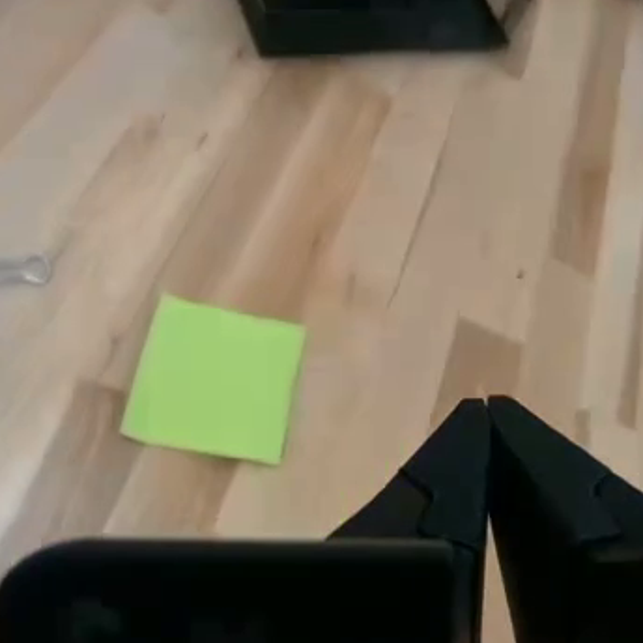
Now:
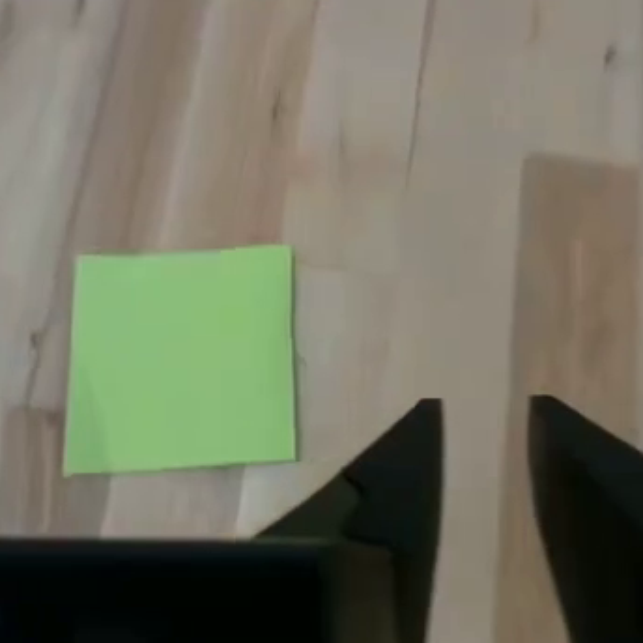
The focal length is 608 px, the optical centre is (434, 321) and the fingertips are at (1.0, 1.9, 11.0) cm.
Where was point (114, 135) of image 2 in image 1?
[206, 224]
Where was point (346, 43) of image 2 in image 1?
[367, 220]
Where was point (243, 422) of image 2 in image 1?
[248, 429]
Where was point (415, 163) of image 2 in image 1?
[393, 303]
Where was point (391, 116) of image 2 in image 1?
[384, 270]
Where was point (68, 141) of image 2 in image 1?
[174, 217]
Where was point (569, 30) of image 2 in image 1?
[500, 252]
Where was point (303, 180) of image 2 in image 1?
[322, 291]
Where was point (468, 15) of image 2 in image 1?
[444, 225]
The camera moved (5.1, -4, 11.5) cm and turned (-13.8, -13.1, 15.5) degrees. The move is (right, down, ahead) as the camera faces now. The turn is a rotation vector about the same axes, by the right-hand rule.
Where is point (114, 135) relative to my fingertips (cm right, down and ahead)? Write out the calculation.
Match in image 1: (206, 224)
Lens distortion: small
With the camera's turn undone = (206, 224) rotated by (13.8, 13.1, -15.5) degrees = (308, 125)
Shift in x = 308 - 114 = 194 px
Pixels from centre = 308 - 434 = -126 px
Depth = (focal length * move right - pixels from centre * move ahead) / shift = (608 * 5.1 - (-126) * 11.5) / 194 = (3100.8 - (-1449)) / 194 = 4549.8 / 194 = 23.5 cm
Right of the camera: about -12.5 cm
Down from the camera: about -7.3 cm
From the fingertips = (right, down, depth) - fingertips = (-12.5, -7.3, 23.5) - (1.0, 1.9, 11.0) = (-13.5, -9.2, 12.5) cm
Between the fingers? no
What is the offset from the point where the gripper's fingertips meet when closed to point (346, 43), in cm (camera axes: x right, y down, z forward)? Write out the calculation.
Match in image 1: (367, 220)
Lens distortion: small
With the camera's turn undone = (367, 220) rotated by (13.8, 13.1, -15.5) degrees = (459, 66)
Shift in x = 459 - 346 = 113 px
Pixels from centre = 459 - 434 = 25 px
Depth = (focal length * move right - pixels from centre * move ahead) / shift = (608 * 5.1 - 25 * 11.5) / 113 = (3100.8 - 287.5) / 113 = 2813.3 / 113 = 24.9 cm
Right of the camera = (x - centre x) * depth / focal length = (346 - 434) * 24.9 / 608 = -3.6 cm
Down from the camera = (y - centre y) * depth / focal length = (43 - 321) * 24.9 / 608 = -11.4 cm
From the fingertips = (right, down, depth) - fingertips = (-3.6, -11.4, 24.9) - (1.0, 1.9, 11.0) = (-4.6, -13.3, 13.9) cm
Between the fingers? no
